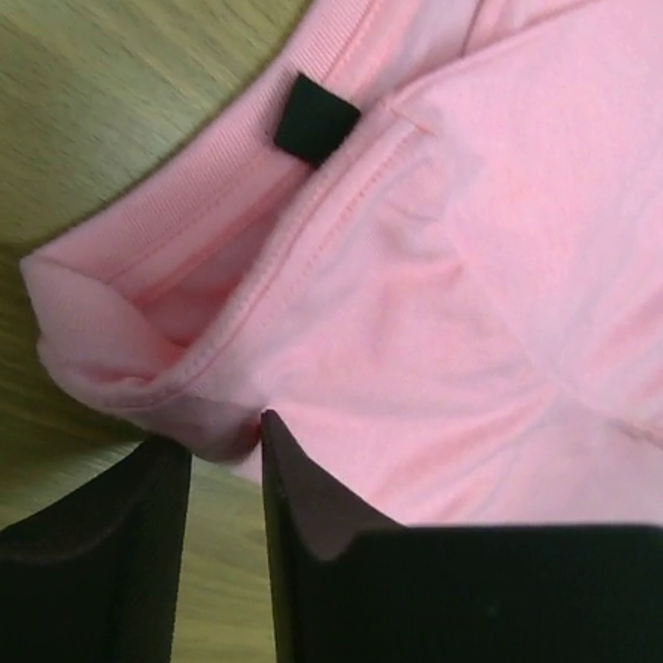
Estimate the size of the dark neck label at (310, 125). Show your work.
Physical size ≈ 1.5 cm
Opposite edges: (292, 155), (330, 93)
Size in the image = √((330 − 292)² + (155 − 93)²) = 73 px
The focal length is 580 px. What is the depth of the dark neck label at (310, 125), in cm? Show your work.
Distance from the camera = focal length × physical size ÷ size in the image = 580 × 1.5 ÷ 73 = 11.9 cm
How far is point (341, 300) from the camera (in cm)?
15.1
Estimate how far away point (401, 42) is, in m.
0.13
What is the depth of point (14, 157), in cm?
11.2
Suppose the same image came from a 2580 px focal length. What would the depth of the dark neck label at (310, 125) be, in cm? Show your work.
Distance from the camera = focal length × physical size ÷ size in the image = 2580 × 1.5 ÷ 73 = 53.0 cm
